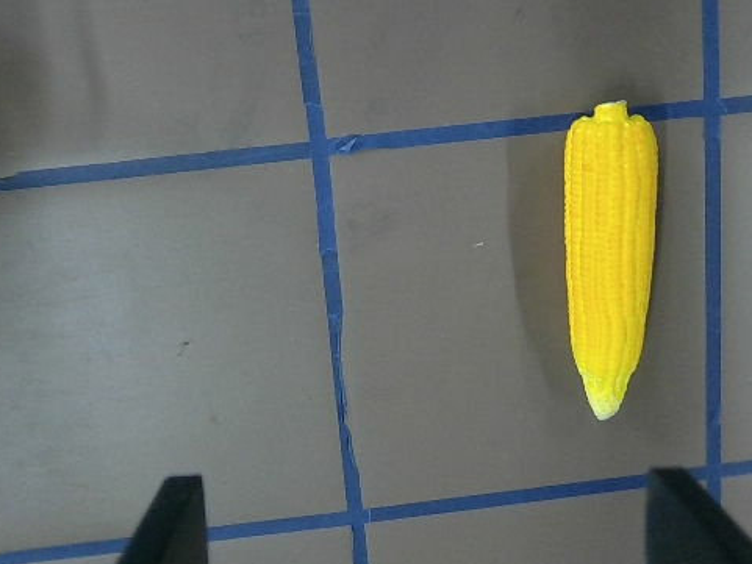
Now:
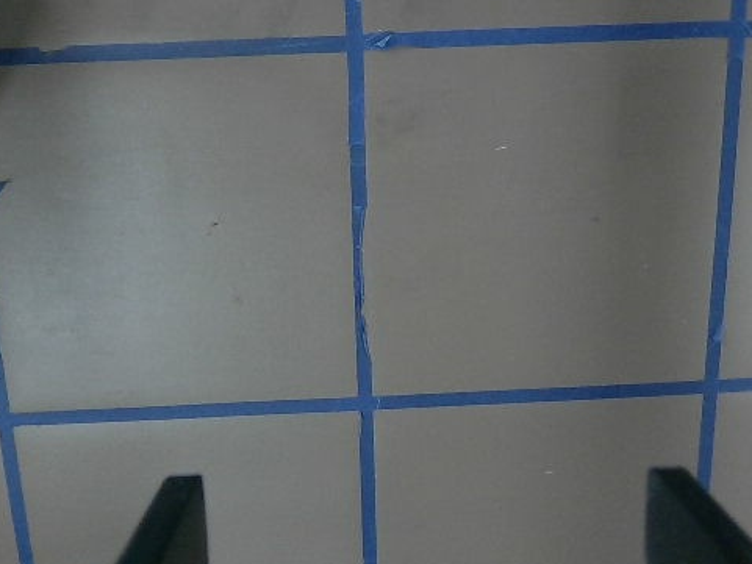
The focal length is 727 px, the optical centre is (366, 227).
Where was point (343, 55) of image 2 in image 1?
[307, 161]
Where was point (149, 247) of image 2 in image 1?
[117, 372]
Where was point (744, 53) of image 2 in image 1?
[721, 132]
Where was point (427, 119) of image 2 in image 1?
[400, 221]
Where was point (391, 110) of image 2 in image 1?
[362, 214]
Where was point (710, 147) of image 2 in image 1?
[694, 229]
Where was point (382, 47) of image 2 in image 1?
[347, 151]
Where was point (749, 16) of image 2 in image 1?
[723, 93]
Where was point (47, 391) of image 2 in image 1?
[19, 528]
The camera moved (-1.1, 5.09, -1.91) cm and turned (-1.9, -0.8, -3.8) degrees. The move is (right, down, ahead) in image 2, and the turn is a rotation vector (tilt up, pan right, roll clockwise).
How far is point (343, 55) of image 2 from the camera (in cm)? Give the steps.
In image 1: (307, 161)
Lens distortion: small
Without the rotation = (307, 161) rotated by (1.9, 0.8, 3.8) degrees = (322, 133)
Shift in y = 133 - 55 = 78 px
Pixels from centre = 133 - 227 = -94 px
Depth = (focal length * move down - pixels from centre * move ahead) / shift = (727 * 5.09 - (-94) * (-1.91)) / 78 = (3700.43 - 179.54) / 78 = 3520.89 / 78 = 45.1 cm
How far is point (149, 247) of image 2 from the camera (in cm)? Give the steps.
In image 1: (117, 372)
Lens distortion: small
Without the rotation = (117, 372) rotated by (1.9, 0.8, 3.8) degrees = (121, 330)
Shift in y = 330 - 247 = 83 px
Pixels from centre = 330 - 227 = 103 px
Depth = (focal length * move down - pixels from centre * move ahead) / shift = (727 * 5.09 - 103 * (-1.91)) / 83 = (3700.43 - (-196.73)) / 83 = 3897.16 / 83 = 47.0 cm
